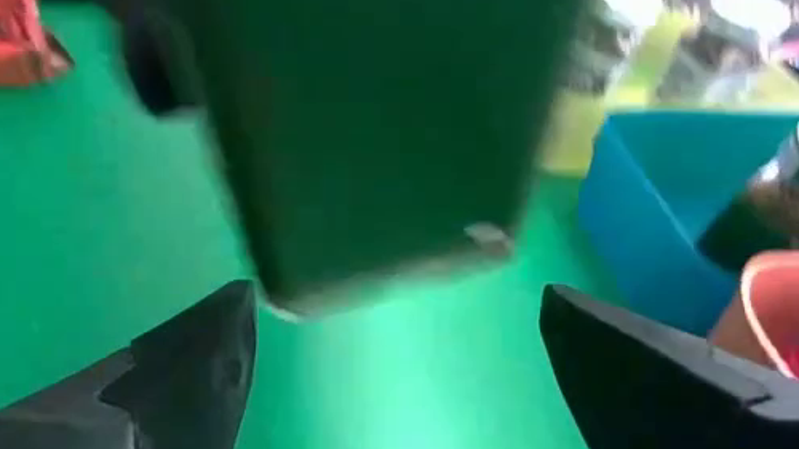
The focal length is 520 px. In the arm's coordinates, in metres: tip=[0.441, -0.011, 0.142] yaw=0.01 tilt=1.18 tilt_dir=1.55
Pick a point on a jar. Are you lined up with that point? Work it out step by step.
Jar: pixel (381, 99)
Spot straight below the gripper: below the image
Gap right in the image ≈ -0.012 m
Gap up in the image ≈ -0.016 m, ignoring height (the point only appears above the landing spot because of the viewpoint)
Image right, in the arm's axes = (cos(yaw), sin(yaw)) = (cos(0.01), sin(0.01)) = (1.000, 0.010)
Image up, in the arm's axes = (-sin(yaw), cos(yaw)) = (-0.010, 1.000)
Move = gap right × image right + gap up × image up = -0.012 × (1.000, 0.010) + (-0.016) × (-0.010, 1.000) = (-0.012, -0.016) m
Goal = tip + move = (0.441, -0.011) + (-0.012, -0.016) = (0.429, -0.027) m
Distance to move = √((-0.012)² + (-0.016)²) = 0.02000 m
Lined up (within 0.02 m)? 0.02000 ≥ 0.02, so no
